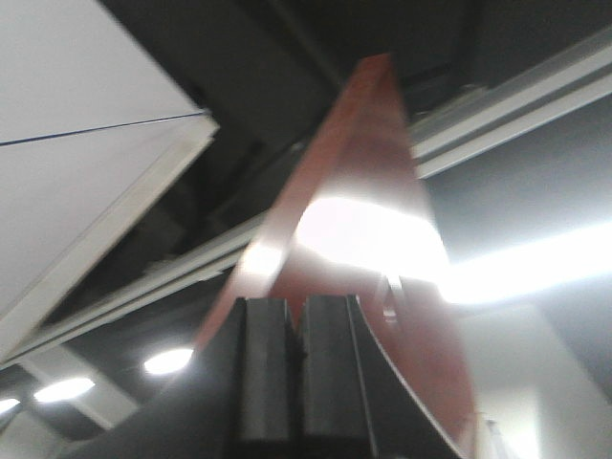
Q: the camera and the point at (348, 390) more than 20 centimeters apart?
A: No.
Q: How far is the point at (164, 140) from me, looking through this camera in cm? Number only.
A: 88.7
Q: Estimate the camera's range to the point at (158, 122). Measure in cm. Number only.
A: 88.0
Q: What's the length of the vector from the point at (96, 166) to the point at (158, 122) in cm? Number only.
A: 14.0
Q: What's the distance from my viewpoint to the point at (35, 66) in cm? Number only.
A: 74.1
